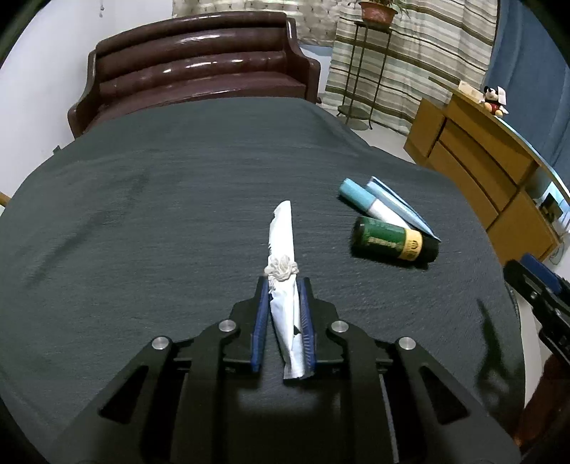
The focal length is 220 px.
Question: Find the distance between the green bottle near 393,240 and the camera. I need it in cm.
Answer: Maybe 14.0 cm.

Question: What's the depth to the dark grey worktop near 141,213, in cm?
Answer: 15.5 cm from the camera.

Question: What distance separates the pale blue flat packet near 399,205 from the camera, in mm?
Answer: Around 170 mm.

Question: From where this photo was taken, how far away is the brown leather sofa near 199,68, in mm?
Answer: Around 1236 mm.

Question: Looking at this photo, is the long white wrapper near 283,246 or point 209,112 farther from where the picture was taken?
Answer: Point 209,112 is farther.

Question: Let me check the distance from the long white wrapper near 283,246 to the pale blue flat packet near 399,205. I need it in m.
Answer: Around 0.110 m, point to point.

